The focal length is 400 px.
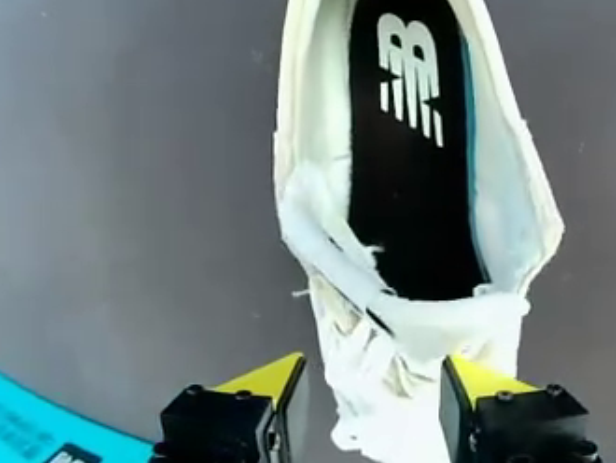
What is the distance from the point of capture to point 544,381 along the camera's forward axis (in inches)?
8.26

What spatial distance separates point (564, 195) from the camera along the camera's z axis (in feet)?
0.608

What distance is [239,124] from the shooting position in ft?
0.747

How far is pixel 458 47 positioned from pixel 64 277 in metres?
0.342

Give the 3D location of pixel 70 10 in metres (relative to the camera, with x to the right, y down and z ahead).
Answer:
(-0.211, -0.176, 0.250)

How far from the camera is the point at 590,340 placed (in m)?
0.196

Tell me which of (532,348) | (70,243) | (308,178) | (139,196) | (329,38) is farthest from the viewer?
(70,243)

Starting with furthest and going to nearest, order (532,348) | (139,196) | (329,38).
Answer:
(139,196) → (532,348) → (329,38)

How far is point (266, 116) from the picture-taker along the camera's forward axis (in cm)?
22.2

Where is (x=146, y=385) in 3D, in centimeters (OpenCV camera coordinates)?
(-14.1, 13.0, 29.9)

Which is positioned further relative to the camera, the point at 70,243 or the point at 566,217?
the point at 70,243

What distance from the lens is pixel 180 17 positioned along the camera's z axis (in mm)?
225

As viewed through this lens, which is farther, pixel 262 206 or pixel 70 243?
pixel 70 243

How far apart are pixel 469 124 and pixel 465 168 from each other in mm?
23

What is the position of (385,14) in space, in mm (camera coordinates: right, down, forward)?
(31, -95, 151)

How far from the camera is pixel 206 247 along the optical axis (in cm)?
25.1

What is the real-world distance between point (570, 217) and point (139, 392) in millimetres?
353

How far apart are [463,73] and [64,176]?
29.9cm

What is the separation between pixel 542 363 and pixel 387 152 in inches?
6.56

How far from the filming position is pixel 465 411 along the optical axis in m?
0.082

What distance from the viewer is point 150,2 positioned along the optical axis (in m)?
0.229

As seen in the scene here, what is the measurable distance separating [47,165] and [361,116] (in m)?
0.273

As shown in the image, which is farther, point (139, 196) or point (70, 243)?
point (70, 243)
